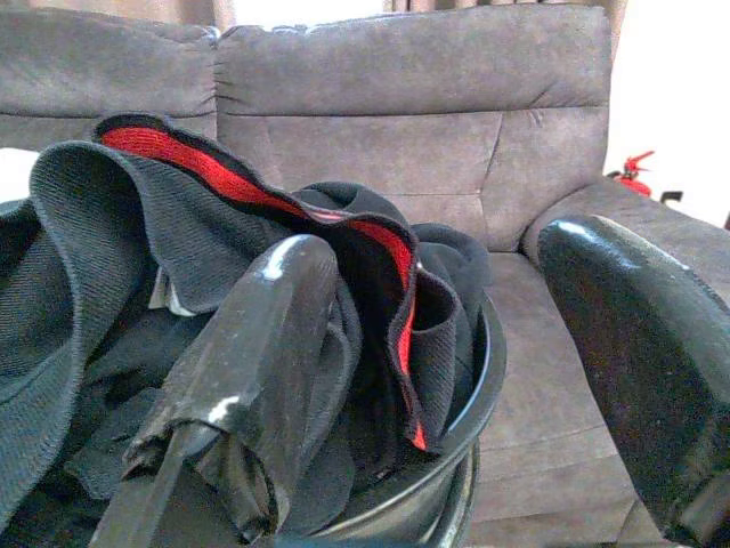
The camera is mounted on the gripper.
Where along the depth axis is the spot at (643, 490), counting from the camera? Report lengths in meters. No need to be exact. 0.07 m
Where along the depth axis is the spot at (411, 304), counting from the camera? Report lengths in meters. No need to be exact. 0.14 m
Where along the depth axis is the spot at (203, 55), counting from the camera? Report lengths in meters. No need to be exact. 0.98 m
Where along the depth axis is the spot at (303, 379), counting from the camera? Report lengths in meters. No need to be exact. 0.08 m
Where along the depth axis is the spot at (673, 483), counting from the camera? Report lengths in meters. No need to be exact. 0.06 m
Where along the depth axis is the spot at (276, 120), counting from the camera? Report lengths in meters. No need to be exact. 0.98 m
